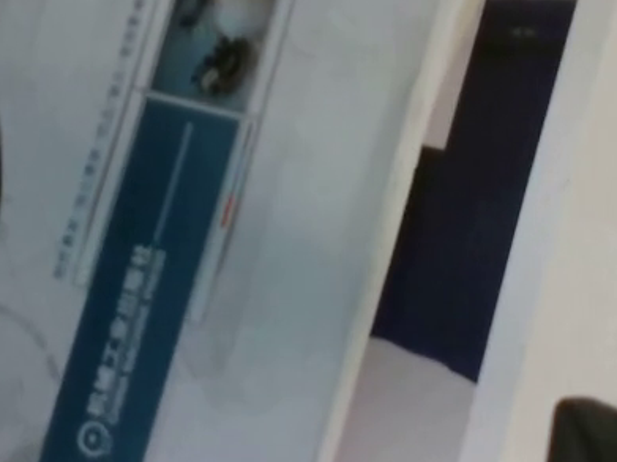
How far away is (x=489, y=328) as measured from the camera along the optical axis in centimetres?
21.7

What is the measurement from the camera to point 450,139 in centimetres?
22.3

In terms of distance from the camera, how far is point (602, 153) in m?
0.262

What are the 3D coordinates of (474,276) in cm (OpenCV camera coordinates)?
(3.7, 1.0, 21.8)

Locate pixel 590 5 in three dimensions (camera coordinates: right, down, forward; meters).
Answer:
(0.063, -0.051, 0.220)

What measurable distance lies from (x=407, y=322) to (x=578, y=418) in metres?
0.109

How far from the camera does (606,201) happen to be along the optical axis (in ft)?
0.854

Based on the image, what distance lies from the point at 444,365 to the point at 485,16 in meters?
0.081

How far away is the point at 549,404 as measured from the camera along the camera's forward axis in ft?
0.844

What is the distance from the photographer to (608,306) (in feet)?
0.844

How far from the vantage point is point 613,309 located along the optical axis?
0.843 feet

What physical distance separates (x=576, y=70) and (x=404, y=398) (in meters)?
0.083

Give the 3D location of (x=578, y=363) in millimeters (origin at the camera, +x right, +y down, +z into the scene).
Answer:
(70, 34, 257)

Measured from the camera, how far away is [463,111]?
0.223m

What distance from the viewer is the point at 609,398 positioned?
25.5 centimetres

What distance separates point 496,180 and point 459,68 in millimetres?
27
